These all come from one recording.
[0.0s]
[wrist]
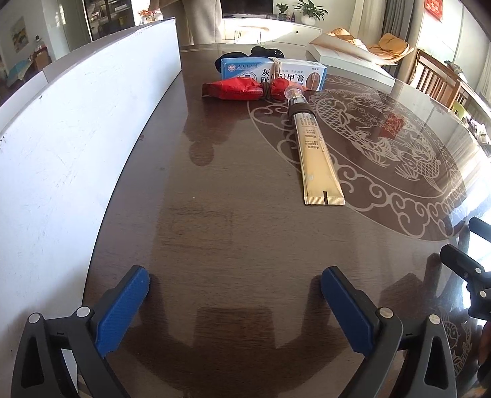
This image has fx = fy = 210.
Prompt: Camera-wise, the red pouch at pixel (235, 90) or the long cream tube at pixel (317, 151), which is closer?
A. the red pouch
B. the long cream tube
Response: B.

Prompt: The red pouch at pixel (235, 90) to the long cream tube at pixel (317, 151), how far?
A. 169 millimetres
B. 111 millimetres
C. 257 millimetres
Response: B.

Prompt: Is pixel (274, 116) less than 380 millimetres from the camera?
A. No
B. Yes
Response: B.

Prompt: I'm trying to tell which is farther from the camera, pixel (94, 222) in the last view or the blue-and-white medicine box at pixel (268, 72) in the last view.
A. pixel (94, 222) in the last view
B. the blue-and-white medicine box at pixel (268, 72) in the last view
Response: B.

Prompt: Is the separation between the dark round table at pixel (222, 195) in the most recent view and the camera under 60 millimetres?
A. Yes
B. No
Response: B.

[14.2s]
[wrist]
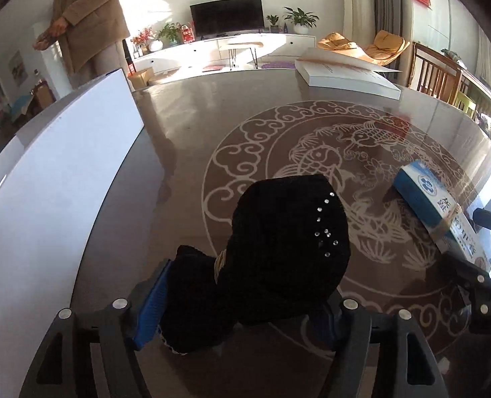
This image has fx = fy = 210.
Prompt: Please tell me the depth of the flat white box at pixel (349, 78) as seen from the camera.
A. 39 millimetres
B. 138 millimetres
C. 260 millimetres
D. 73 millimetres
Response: C.

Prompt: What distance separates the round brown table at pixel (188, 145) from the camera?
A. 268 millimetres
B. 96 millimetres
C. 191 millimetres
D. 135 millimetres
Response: C.

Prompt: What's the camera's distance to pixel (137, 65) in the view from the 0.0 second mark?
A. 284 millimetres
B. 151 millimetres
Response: B.

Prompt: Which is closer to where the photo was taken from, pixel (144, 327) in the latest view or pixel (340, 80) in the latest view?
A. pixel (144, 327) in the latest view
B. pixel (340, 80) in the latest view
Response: A.

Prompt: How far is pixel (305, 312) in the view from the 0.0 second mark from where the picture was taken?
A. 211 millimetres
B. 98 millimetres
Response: B.

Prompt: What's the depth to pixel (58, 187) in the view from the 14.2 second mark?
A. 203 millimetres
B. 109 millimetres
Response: B.

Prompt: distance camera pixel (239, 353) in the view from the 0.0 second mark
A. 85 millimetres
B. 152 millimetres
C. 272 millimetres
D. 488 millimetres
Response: A.

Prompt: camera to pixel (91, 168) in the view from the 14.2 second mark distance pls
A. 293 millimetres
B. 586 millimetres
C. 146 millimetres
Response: C.

